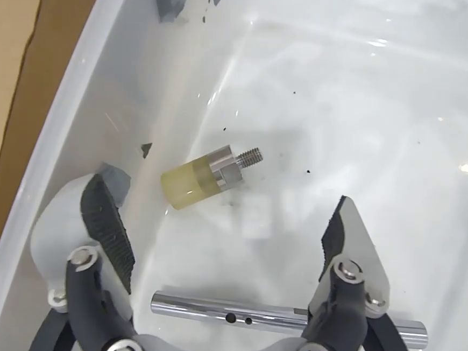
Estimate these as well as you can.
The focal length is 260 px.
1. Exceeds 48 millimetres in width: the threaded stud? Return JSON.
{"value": false}
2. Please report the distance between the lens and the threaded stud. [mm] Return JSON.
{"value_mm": 154}
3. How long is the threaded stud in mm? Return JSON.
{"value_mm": 64}
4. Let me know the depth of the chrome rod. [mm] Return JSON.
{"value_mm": 153}
